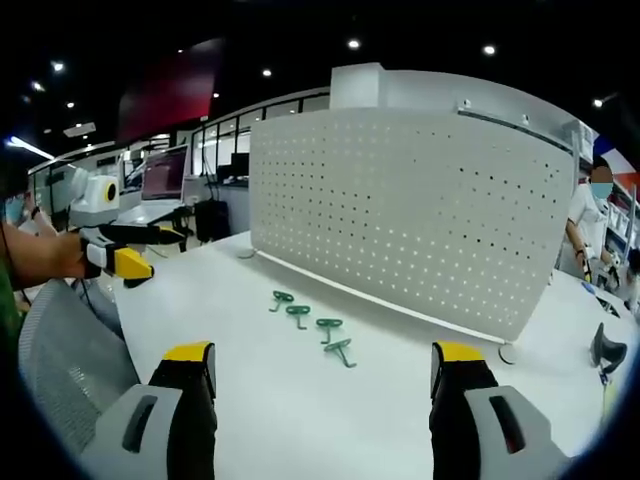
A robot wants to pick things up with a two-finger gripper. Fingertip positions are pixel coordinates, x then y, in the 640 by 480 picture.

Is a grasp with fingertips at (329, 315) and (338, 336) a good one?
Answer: Yes

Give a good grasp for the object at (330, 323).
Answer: [[305, 323], [352, 327]]

